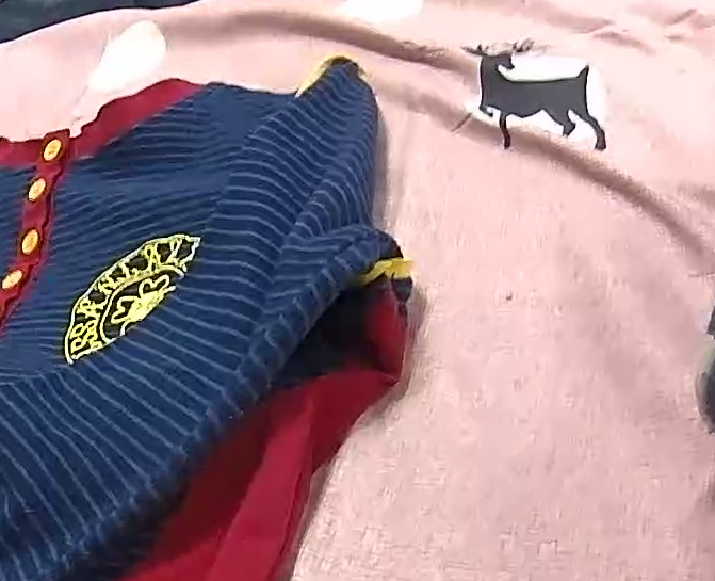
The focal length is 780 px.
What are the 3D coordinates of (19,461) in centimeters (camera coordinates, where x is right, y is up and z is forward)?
(-9.8, -4.9, 21.4)

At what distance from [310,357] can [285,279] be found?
0.026 metres

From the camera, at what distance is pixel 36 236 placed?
0.331 m

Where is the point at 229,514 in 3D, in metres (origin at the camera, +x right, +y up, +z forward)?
(-0.031, -0.055, 0.190)

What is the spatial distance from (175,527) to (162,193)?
16.6cm

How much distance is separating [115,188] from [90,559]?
0.636 ft

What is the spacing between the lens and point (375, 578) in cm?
18.7

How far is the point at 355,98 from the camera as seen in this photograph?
1.021 feet

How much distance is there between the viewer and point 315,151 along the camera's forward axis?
292mm

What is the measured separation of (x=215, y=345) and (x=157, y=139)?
0.478ft

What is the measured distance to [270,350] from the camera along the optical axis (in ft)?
0.682

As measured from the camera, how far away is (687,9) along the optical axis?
1.330 feet

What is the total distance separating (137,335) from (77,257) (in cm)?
7.8

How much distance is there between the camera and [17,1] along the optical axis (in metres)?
1.199

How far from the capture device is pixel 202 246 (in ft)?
0.903

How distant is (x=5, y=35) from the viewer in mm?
1280

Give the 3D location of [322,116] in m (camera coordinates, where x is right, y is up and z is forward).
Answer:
(-0.012, 0.067, 0.305)

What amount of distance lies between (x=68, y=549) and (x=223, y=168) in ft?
0.579
